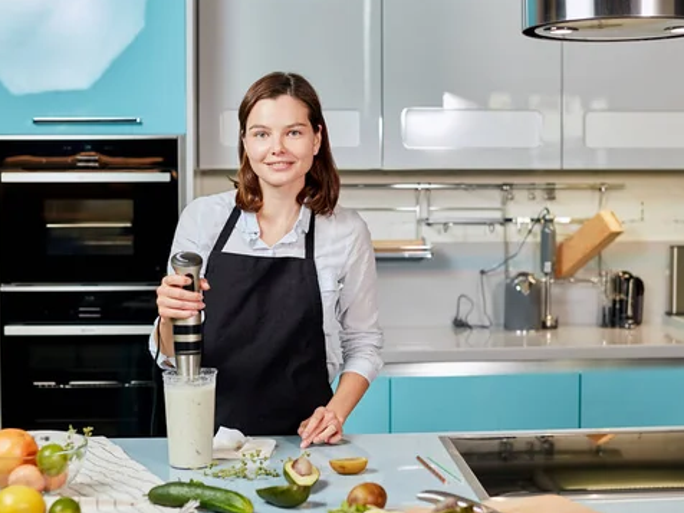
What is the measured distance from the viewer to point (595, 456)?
235cm

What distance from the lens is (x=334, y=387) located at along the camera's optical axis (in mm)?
3941

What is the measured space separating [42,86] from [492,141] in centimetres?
154

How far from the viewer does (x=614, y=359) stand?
402 centimetres

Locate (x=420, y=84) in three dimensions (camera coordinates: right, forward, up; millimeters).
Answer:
(273, 4152, 601)

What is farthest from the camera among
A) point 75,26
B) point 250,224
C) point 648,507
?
point 75,26

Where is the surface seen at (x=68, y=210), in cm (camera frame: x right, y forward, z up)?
(-90, 393, 15)

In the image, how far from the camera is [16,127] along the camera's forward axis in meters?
3.90

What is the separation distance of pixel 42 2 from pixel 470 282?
73.2 inches

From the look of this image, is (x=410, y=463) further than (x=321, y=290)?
No

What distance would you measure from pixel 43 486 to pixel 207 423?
34cm

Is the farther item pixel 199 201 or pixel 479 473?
pixel 199 201

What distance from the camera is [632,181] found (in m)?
4.61

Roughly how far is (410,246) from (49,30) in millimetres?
1448

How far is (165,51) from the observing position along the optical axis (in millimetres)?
3887

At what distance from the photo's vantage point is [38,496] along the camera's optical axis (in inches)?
70.0

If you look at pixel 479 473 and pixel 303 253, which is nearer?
pixel 479 473

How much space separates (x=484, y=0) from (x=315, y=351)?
1.96 m

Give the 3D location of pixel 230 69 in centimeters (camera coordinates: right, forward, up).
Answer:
(-38, 409, 64)

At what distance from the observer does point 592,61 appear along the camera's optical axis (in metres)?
4.20

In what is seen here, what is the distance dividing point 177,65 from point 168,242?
58cm

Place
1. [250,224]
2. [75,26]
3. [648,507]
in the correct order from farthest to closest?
1. [75,26]
2. [250,224]
3. [648,507]

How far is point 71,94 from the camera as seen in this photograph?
390cm
